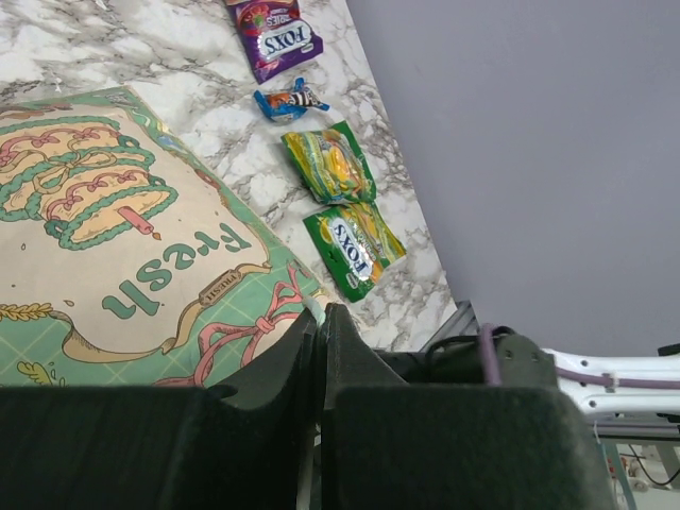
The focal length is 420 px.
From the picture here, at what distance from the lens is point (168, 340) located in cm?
18.2

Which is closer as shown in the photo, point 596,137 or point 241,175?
point 241,175

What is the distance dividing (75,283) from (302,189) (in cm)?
42.9

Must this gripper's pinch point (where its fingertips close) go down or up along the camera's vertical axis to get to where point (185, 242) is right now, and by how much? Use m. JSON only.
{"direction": "up", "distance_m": 0.027}

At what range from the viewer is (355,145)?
669 mm

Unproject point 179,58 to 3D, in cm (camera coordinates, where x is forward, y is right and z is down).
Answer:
(47.9, -19.2, -23.4)

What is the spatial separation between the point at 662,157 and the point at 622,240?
5.57 inches

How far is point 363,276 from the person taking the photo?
59.5 cm

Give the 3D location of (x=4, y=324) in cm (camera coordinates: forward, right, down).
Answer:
(16.8, -13.9, 2.6)

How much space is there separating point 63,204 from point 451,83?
734 millimetres

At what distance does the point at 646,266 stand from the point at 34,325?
822 mm

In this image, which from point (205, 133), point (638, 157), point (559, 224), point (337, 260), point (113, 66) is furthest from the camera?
point (559, 224)

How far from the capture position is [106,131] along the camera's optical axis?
246 millimetres

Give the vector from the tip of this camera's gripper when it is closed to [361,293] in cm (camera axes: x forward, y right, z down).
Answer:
(44.5, 3.2, 2.8)

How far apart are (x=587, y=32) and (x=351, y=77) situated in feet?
1.255

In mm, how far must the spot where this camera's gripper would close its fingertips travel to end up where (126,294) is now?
95

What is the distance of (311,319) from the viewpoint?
0.124 metres

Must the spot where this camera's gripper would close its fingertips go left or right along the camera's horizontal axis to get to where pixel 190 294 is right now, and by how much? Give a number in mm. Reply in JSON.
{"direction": "left", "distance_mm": 64}

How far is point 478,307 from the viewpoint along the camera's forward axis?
886 millimetres

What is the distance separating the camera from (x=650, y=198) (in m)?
0.658

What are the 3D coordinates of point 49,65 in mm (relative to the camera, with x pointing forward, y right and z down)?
(371, -265, -176)

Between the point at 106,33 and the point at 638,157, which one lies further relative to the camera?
the point at 638,157

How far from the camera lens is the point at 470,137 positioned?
2.575 ft

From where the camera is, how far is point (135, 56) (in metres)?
0.438

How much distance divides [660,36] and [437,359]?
2.039ft

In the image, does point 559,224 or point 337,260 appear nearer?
point 337,260

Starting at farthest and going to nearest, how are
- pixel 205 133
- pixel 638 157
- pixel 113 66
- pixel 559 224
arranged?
pixel 559 224
pixel 638 157
pixel 205 133
pixel 113 66
